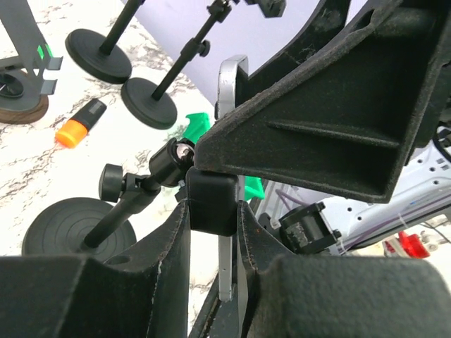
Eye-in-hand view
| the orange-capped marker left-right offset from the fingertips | 188 millimeters left |
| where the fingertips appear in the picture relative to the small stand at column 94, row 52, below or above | below |
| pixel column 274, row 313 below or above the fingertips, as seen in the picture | below |
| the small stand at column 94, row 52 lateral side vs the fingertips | left |
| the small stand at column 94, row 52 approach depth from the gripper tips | 370 millimeters |
